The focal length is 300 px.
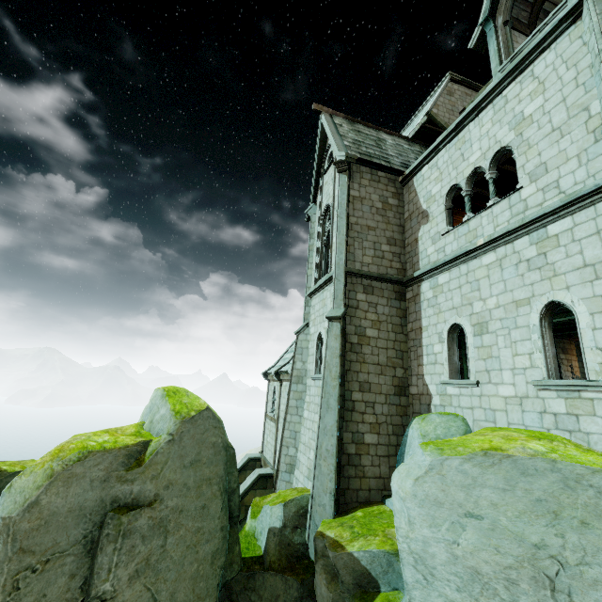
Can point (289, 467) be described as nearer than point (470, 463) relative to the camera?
No

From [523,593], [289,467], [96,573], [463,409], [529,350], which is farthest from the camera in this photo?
[289,467]

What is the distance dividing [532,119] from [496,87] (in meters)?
2.16

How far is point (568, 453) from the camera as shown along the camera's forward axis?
584 cm

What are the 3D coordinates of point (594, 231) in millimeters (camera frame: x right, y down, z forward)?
(6582, -1553, 6762)

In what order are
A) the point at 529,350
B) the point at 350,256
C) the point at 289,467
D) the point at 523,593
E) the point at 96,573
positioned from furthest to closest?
the point at 289,467
the point at 350,256
the point at 529,350
the point at 96,573
the point at 523,593

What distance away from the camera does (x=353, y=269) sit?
40.5 ft

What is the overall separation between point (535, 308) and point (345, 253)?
6.68 meters

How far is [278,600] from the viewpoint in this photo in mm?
8305

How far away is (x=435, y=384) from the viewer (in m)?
10.7

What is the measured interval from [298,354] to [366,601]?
379 inches

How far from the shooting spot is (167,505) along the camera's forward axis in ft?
20.1

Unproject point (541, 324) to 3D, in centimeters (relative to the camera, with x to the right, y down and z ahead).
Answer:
(604, 58, 757)

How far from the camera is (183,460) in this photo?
6672 millimetres

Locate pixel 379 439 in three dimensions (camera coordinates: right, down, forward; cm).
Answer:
(285, 504, 1094)

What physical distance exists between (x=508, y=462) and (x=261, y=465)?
1916 cm

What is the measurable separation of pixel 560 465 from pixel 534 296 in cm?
407

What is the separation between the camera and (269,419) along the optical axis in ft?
70.0

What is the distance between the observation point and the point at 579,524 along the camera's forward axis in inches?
192

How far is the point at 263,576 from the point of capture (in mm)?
8727

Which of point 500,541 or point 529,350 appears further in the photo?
point 529,350

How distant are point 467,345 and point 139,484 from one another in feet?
31.2

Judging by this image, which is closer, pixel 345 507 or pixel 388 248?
pixel 345 507
